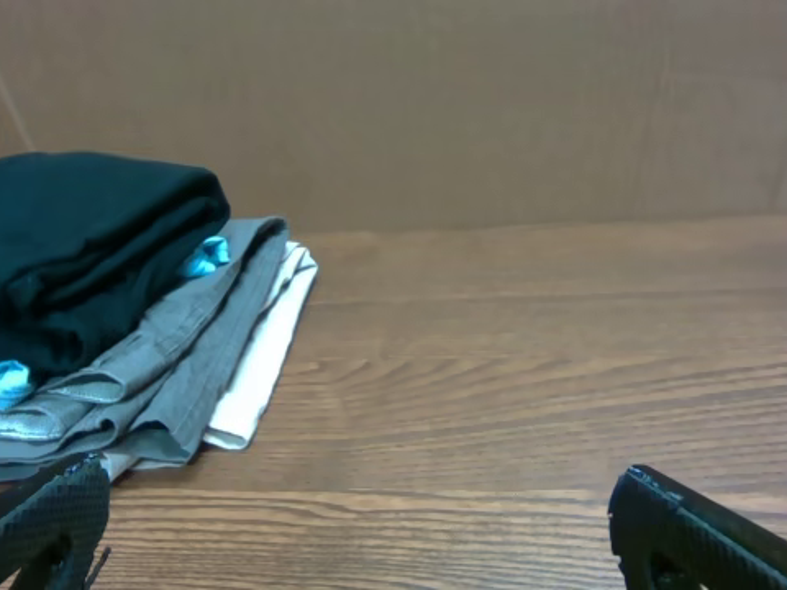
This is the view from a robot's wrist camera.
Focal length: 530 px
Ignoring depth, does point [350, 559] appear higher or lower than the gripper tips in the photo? lower
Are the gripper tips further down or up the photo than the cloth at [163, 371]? down
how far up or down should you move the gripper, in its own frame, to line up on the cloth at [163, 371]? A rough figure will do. down 4 in
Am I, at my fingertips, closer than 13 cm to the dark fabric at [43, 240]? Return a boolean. false
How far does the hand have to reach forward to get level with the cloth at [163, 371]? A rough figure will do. 8 in
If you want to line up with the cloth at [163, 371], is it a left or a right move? left
